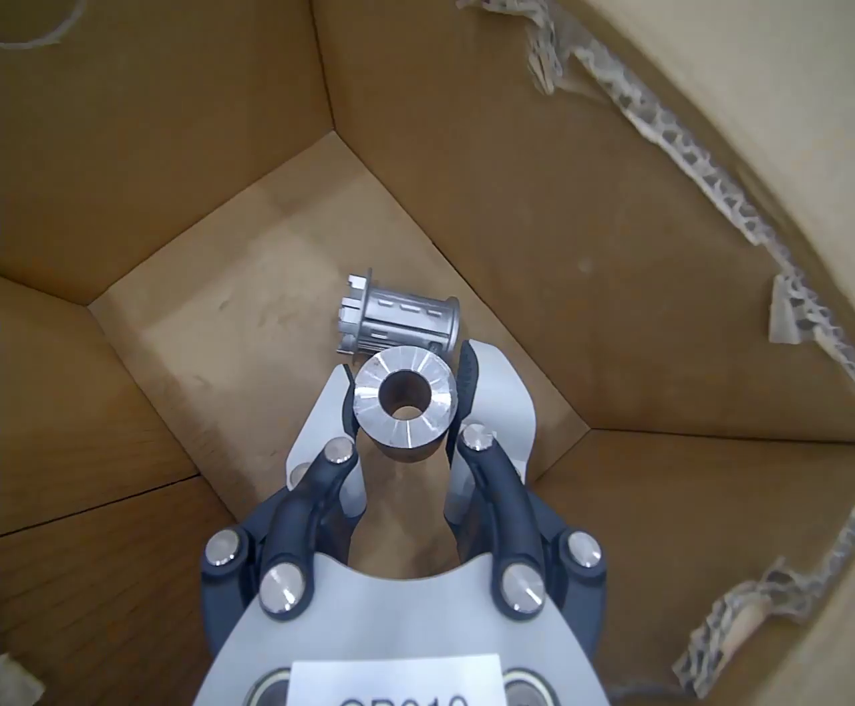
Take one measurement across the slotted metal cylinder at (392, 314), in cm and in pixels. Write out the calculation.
Real span ≈ 6.5 cm
Edge pixels: (338, 311), (459, 318)
Span in the image = sqrt((459 - 338)^2 + (318 - 311)^2) = 121 px
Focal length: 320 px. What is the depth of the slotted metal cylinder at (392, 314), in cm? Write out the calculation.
Depth = focal length * real span / span in the image = 320 * 6.5 / 121 = 17.2 cm
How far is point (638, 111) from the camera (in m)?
0.082
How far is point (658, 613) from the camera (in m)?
0.093
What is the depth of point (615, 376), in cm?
16.4
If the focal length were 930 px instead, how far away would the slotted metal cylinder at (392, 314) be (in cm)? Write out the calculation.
Depth = focal length * real span / span in the image = 930 * 6.5 / 121 = 50.0 cm
